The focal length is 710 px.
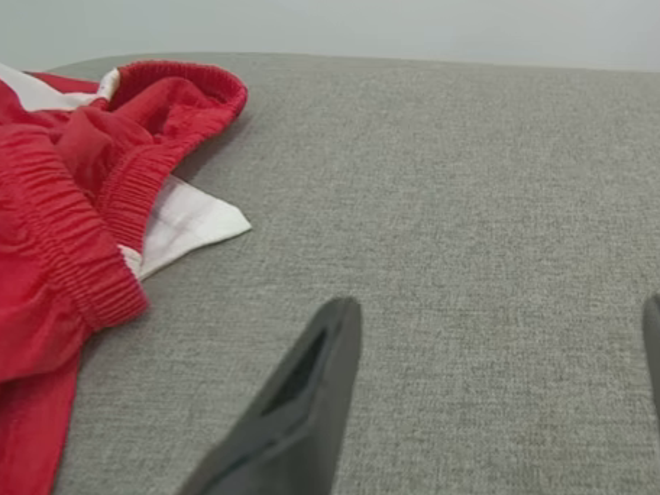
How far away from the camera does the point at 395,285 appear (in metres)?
0.23

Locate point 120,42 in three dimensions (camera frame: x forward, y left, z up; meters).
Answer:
(0.628, 0.170, 0.168)

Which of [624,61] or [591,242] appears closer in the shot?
[591,242]

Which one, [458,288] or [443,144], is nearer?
[458,288]

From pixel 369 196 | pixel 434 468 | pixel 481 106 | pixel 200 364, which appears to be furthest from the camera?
pixel 481 106

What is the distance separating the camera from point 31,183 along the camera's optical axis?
0.727ft

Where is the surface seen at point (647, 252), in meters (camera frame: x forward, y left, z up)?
(0.231, -0.109, -0.002)

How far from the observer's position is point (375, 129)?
329mm

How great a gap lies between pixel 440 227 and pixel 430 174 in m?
0.04

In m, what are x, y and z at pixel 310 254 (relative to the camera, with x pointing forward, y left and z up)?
(0.256, 0.007, -0.003)

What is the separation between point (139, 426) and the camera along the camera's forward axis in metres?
0.21

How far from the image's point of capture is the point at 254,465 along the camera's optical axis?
81 mm

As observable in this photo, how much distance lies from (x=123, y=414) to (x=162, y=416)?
0.01m

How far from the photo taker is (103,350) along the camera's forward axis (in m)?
0.23

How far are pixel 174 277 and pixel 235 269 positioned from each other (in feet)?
0.07

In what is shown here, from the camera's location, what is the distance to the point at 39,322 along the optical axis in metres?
0.21

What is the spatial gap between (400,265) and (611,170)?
0.341 ft

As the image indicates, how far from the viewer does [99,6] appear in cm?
61.6

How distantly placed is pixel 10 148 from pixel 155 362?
0.251 feet

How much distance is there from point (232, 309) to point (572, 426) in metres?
0.11

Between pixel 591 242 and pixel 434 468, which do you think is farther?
pixel 591 242

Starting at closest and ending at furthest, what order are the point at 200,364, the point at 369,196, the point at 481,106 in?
the point at 200,364
the point at 369,196
the point at 481,106

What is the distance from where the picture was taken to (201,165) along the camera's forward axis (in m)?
0.32
